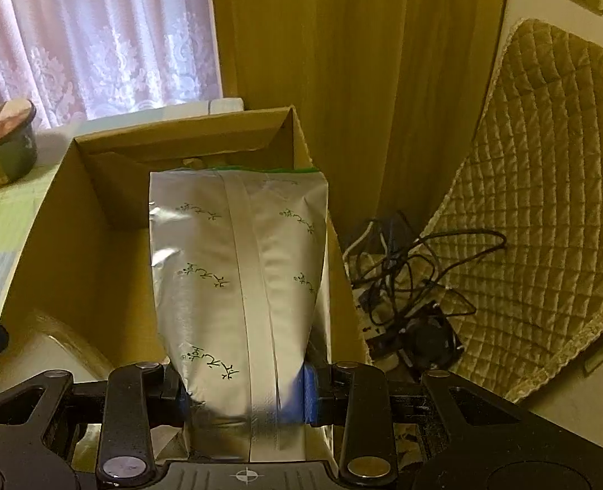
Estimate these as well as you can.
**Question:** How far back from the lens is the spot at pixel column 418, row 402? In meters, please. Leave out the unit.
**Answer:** 0.086

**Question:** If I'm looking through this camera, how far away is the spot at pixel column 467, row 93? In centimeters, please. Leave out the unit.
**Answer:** 72.8

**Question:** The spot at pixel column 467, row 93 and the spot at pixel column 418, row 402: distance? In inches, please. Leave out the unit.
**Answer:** 30.7

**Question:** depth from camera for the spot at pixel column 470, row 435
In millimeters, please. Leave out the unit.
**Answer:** 65

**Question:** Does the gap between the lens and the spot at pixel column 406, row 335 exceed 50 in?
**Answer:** No.

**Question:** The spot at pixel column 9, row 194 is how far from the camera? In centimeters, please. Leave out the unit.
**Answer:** 48.3

